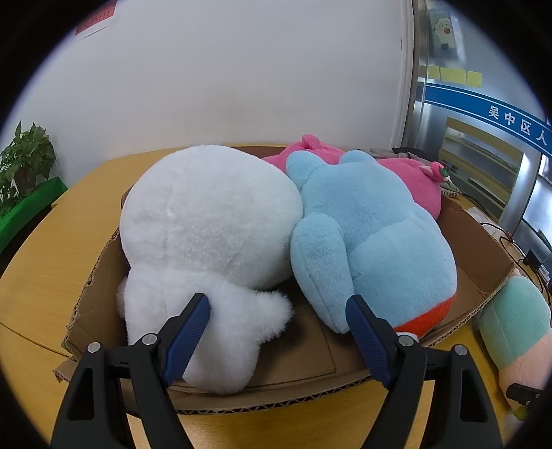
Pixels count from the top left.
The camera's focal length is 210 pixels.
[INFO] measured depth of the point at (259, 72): 60.3 cm.
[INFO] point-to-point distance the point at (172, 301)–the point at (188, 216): 4.9 cm.
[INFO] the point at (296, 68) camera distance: 61.1 cm.
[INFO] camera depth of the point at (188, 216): 10.9 cm.
